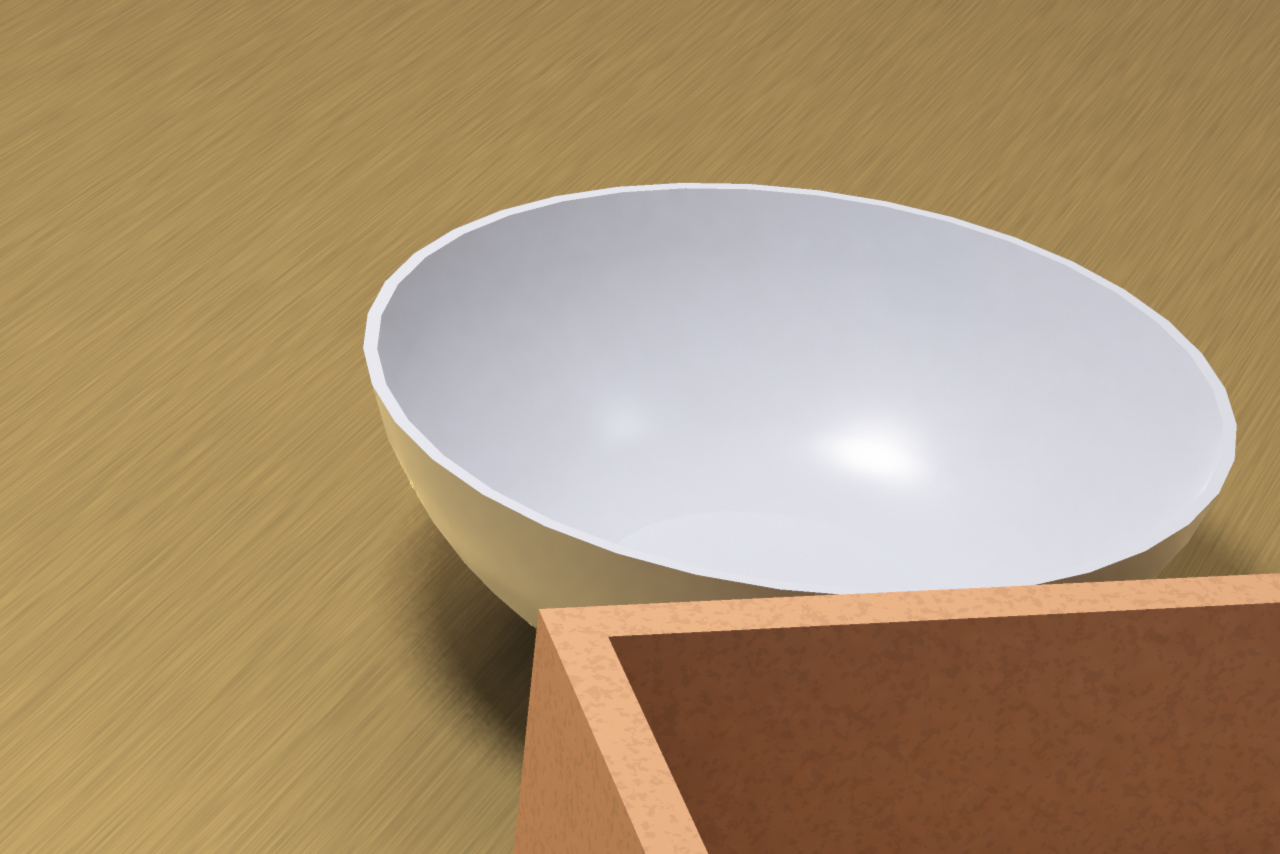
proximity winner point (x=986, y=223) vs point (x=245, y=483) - Point (x=245, y=483).
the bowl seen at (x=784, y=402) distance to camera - 89.0 cm.
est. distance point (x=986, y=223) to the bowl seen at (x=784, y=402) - 17.1 cm.
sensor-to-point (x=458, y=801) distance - 76.1 cm.
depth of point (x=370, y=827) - 74.9 cm.
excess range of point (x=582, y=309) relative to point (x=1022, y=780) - 15.7 cm.
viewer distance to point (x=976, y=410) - 87.9 cm.
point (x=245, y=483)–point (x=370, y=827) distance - 14.2 cm.
